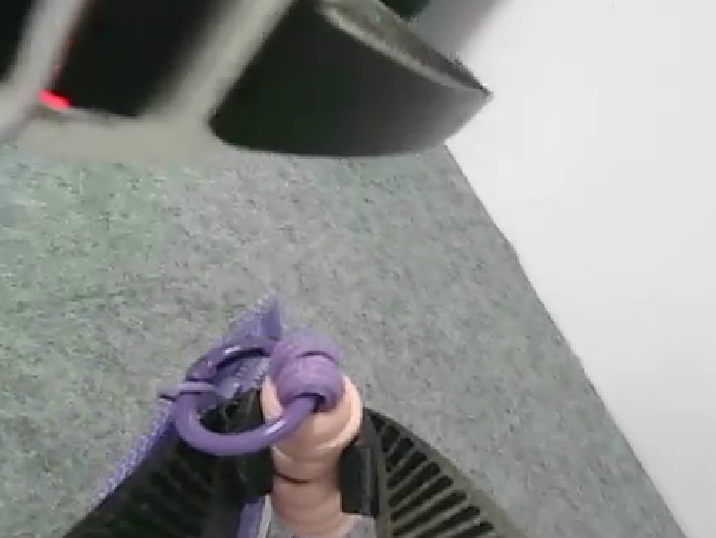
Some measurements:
Give me the depth of the point at (317, 366). -> Roughly 10.5 centimetres.
Camera-to-point at (362, 400) range? -> Roughly 40.8 centimetres.
Under 100 centimetres from the camera, the point at (502, 97)? (yes/no) -> Yes.
Can you estimate how far the point at (362, 400) is from the point at (504, 82)? -> Roughly 30.3 centimetres.
Does the gap between the lens and the point at (504, 82) exceed 130 centimetres? (yes/no) -> No.
Work out which of the point at (96, 187) and the point at (285, 410) is closer to the camera. -> The point at (285, 410).
Depth to the point at (379, 367), please. -> Roughly 42.7 centimetres.
